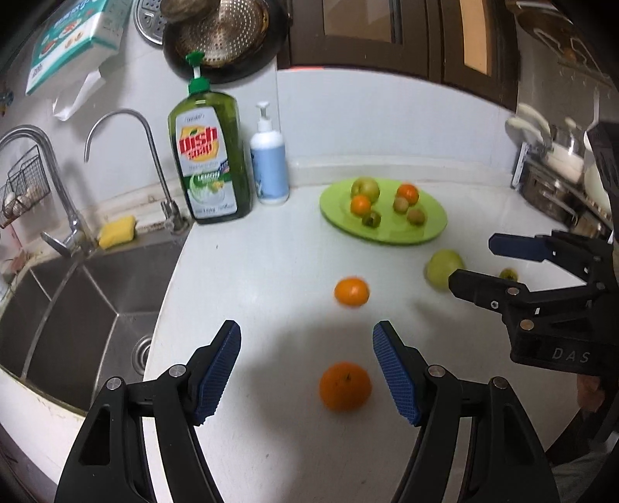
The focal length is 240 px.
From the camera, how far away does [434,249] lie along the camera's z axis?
0.316m

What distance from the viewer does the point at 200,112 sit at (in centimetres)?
26.2

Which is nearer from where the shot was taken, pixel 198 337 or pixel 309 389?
pixel 309 389

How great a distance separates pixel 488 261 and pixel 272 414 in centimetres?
35.5

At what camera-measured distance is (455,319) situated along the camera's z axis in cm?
22.2

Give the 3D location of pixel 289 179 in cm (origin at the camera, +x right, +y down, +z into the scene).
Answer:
(-3.6, -17.4, 47.5)

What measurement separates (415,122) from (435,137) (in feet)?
0.233

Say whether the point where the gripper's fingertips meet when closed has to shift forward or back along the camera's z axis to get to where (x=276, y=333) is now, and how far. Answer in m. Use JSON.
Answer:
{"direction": "forward", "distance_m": 0.096}

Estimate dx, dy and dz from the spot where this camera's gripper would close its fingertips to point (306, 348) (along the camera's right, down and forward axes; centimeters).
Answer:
(0.0, 4.5, 8.3)

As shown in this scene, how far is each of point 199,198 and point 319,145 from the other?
26.2 centimetres

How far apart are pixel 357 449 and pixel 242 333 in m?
0.155

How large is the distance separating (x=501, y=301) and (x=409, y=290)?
0.166 metres

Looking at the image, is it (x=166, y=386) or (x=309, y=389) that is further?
(x=309, y=389)

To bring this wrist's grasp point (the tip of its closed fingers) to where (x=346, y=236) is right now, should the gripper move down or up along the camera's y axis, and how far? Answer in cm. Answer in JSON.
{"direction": "up", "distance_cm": 7.3}

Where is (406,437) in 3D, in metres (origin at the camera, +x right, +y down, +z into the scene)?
(0.080, 0.139, 0.140)

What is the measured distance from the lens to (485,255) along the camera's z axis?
0.300 m

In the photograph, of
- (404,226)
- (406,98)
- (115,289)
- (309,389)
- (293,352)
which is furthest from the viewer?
(115,289)

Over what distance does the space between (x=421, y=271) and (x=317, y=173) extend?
0.999 feet

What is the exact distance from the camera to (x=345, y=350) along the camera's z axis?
209 mm

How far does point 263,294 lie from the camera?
0.875 ft

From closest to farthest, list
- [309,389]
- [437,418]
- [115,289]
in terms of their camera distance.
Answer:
[437,418] → [309,389] → [115,289]

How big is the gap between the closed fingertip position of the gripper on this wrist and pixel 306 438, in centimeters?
10.4

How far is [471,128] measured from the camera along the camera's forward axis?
43.0 cm

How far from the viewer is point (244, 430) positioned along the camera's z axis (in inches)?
6.01

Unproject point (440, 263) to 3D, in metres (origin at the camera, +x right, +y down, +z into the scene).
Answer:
(0.150, 0.000, 0.237)

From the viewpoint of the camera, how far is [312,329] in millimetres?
229
